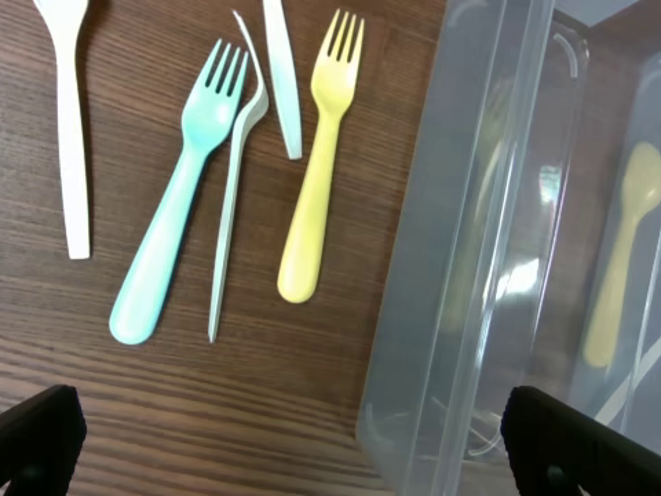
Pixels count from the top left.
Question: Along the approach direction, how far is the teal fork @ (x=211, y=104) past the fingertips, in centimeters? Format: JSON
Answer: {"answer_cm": 16.9}

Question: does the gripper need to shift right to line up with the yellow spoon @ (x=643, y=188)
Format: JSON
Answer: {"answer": true}

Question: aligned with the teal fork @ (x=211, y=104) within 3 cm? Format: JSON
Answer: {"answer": false}

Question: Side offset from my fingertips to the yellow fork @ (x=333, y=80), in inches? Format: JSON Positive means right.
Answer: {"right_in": 0.8}

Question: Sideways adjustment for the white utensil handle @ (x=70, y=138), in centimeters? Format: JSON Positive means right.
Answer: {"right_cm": -10.9}

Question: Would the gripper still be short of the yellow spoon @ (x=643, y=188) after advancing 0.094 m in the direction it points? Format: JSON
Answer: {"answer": true}

